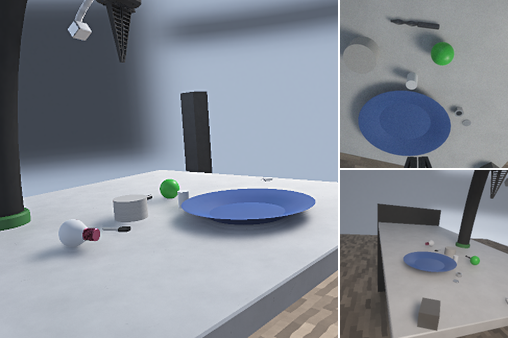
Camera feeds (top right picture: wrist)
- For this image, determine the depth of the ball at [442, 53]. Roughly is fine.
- 33 cm
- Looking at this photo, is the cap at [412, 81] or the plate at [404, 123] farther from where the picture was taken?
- the plate
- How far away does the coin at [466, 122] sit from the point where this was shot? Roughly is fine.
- 47 cm
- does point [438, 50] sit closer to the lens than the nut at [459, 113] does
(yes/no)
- yes
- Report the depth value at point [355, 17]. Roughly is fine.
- 34 cm
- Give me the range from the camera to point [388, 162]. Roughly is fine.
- 205 cm
